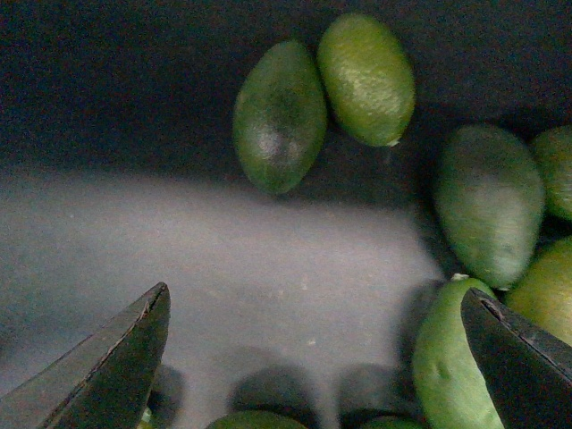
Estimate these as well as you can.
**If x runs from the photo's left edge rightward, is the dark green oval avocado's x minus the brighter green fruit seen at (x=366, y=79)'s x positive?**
No.

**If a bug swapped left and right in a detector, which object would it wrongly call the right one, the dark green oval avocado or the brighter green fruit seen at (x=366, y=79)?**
The dark green oval avocado.

